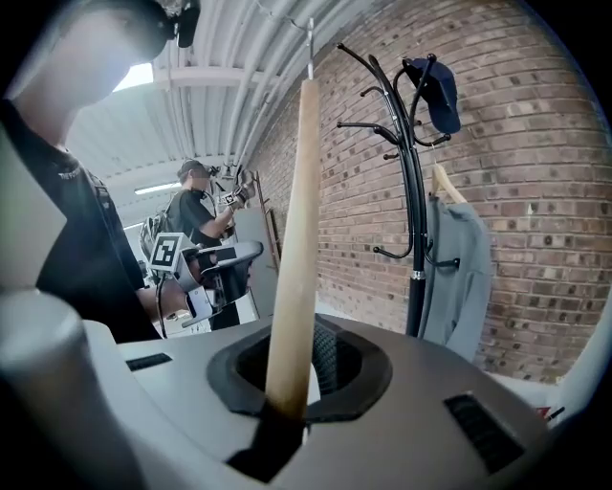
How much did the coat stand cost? Can't tell from the photo
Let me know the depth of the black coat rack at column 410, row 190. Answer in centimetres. 34 centimetres.
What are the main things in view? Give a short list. Two people, a coat stand, caps, a grey garment, a wooden hanger, a brick wall
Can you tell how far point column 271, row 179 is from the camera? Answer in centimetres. Maybe 176 centimetres.
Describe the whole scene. A wide, rounded view shows a room with a brick wall and a pale ridged ceiling. A black stand with hooks holds a cap and a grey garment on a hanger, and a pale wooden piece with a metal hook stands up close to the camera. On the left are two people in dark tops, one of them near the camera beside a handheld device with a black and white marker.
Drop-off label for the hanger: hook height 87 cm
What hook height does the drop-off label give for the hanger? The label gives a hook height of 87 cm.
